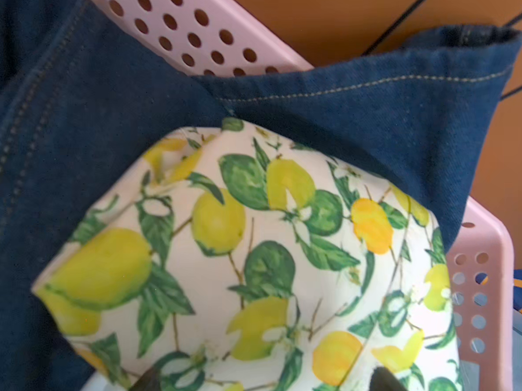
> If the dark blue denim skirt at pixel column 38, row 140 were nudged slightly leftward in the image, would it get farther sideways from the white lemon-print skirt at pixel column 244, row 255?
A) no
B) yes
B) yes
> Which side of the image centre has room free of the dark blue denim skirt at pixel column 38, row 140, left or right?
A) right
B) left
A) right
